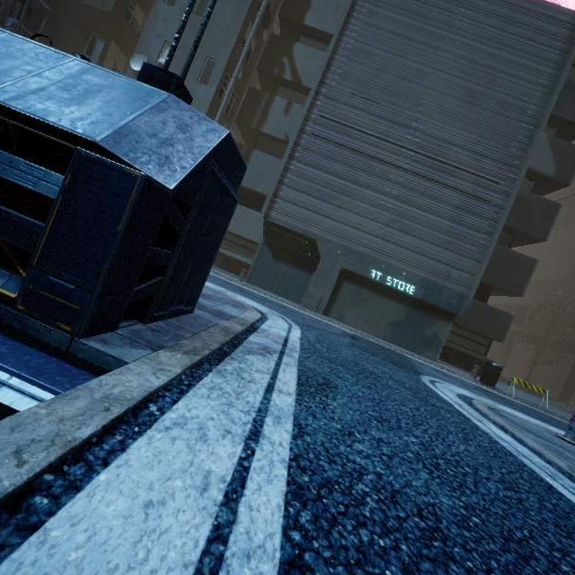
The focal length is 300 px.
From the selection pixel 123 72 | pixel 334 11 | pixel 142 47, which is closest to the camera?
pixel 142 47

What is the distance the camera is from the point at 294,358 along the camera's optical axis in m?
3.82

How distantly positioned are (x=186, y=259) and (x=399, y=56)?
1427 cm

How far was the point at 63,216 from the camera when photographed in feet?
6.52

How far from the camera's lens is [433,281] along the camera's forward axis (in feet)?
40.3

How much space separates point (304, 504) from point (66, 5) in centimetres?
2529

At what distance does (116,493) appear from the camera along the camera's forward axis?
105cm

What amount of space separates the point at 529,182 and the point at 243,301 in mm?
16796

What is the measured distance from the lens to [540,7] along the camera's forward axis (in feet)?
39.3

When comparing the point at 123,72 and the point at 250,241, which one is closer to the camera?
the point at 250,241

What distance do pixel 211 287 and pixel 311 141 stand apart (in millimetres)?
8716

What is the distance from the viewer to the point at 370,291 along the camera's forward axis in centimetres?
1266

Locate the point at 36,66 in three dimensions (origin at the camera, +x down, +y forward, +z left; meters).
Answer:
(-1.82, 2.44, 2.07)

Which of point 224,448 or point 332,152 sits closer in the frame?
point 224,448

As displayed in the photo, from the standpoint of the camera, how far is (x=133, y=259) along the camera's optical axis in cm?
221

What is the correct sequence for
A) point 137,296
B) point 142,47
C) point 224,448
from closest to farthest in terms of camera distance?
point 224,448 → point 137,296 → point 142,47

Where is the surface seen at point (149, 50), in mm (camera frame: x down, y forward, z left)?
(-11563, 14443, 6721)

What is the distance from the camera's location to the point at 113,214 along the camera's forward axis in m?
1.97

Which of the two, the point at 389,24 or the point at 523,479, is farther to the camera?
the point at 389,24

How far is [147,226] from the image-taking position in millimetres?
2206

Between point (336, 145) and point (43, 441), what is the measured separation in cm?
1343

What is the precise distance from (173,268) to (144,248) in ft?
1.97

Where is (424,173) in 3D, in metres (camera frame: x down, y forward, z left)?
(-4.70, 12.26, -5.65)
